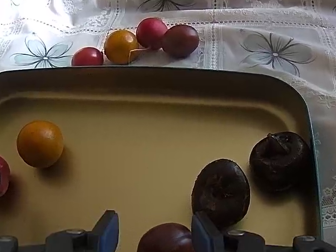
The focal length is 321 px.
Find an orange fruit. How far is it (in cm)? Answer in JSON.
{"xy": [40, 144], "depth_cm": 23.9}
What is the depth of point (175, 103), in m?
0.279
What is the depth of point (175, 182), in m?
0.238
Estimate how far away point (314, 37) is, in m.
0.321
